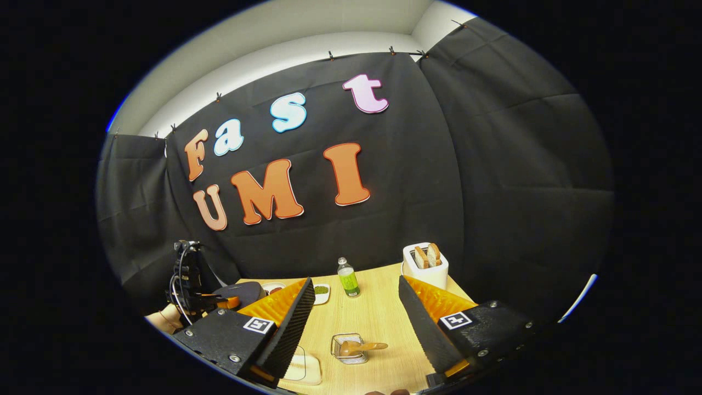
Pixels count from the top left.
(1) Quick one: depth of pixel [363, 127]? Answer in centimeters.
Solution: 72.9 cm
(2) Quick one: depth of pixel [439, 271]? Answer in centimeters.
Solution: 41.9 cm
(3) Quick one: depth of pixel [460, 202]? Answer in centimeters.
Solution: 76.7 cm
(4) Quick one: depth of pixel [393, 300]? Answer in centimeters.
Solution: 52.1 cm
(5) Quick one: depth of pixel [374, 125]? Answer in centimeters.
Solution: 72.8 cm
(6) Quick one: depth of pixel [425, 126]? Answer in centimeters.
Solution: 71.4 cm
